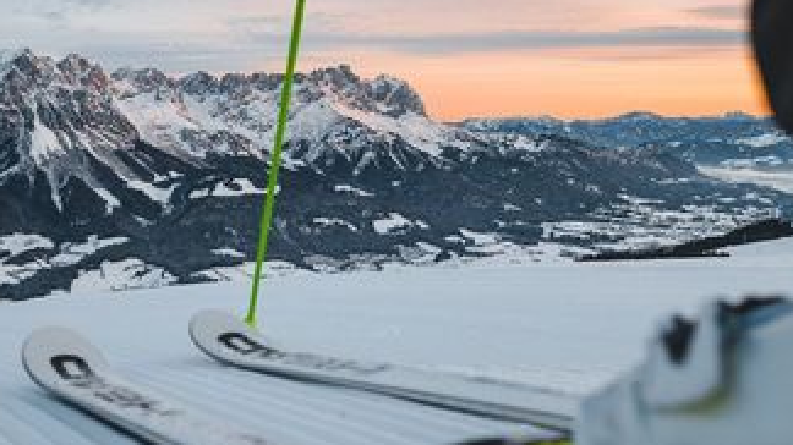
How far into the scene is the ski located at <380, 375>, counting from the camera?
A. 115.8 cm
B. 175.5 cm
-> A
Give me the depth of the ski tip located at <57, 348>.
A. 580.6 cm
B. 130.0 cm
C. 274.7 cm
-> B
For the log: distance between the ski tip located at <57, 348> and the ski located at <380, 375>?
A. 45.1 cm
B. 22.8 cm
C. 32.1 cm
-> A
